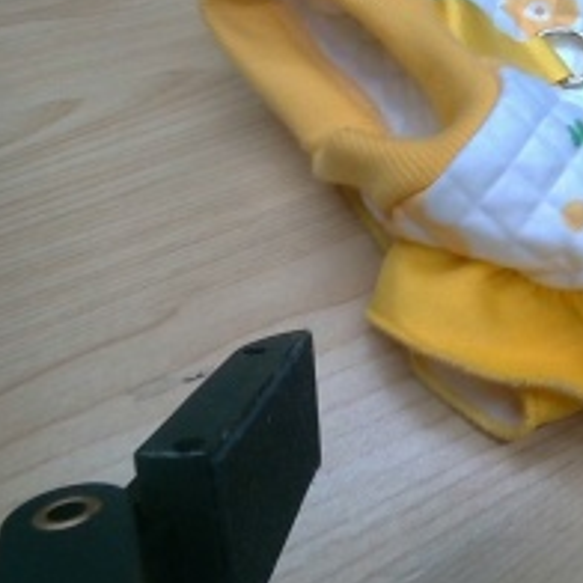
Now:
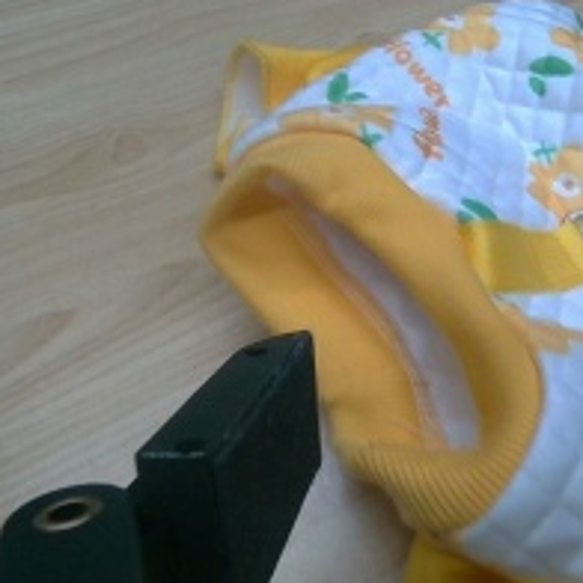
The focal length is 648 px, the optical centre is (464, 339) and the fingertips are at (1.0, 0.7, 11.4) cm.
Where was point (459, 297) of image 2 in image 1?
[430, 38]
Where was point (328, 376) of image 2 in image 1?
[311, 125]
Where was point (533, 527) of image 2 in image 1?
[489, 185]
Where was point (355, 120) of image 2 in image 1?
out of view
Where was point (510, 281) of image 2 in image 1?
[481, 46]
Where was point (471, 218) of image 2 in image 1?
out of view
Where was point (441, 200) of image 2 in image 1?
out of view
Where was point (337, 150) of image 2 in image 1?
out of view
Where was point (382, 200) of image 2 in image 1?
out of view
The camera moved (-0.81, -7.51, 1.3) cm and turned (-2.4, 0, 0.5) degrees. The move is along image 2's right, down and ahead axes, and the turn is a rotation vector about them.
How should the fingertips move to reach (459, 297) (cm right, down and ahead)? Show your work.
Match in image 1: (430, 38)
Lens distortion: small
With the camera's turn undone = (430, 38) rotated by (2.4, 0, -0.5) degrees = (426, 5)
Shift in y = 5 - 297 = -292 px
Pixels from centre = 5 - 339 = -334 px
Depth = (focal length * move down - pixels from centre * move ahead) / shift = (648 * (-7.51) - (-334) * 1.3) / (-292) = (-4866.48 - (-434.2)) / (-292) = -4432.28 / (-292) = 15.2 cm
Right of the camera = (x - centre x) * depth / focal length = (459 - 464) * 15.2 / 648 = -0.1 cm
Down from the camera = (y - centre y) * depth / focal length = (297 - 339) * 15.2 / 648 = -1.0 cm
From the fingertips = (right, down, depth) - fingertips = (-0.1, -1.0, 15.2) - (1.0, 0.7, 11.4) = (-1.1, -1.7, 3.8) cm
If I closed now, would that point be between the fingertips? no
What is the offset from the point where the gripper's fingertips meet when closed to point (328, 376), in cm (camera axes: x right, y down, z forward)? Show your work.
Match in image 1: (311, 125)
Lens distortion: small
With the camera's turn undone = (311, 125) rotated by (2.4, 0, -0.5) degrees = (307, 96)
Shift in y = 96 - 376 = -280 px
Pixels from centre = 96 - 339 = -243 px
Depth = (focal length * move down - pixels from centre * move ahead) / shift = (648 * (-7.51) - (-243) * 1.3) / (-280) = (-4866.48 - (-315.9)) / (-280) = -4550.58 / (-280) = 16.3 cm
Right of the camera = (x - centre x) * depth / focal length = (328 - 464) * 16.3 / 648 = -3.4 cm
Down from the camera = (y - centre y) * depth / focal length = (376 - 339) * 16.3 / 648 = 0.9 cm
From the fingertips = (right, down, depth) - fingertips = (-3.4, 0.9, 16.3) - (1.0, 0.7, 11.4) = (-4.4, 0.2, 4.9) cm
If I closed now, would that point be between the fingertips? no
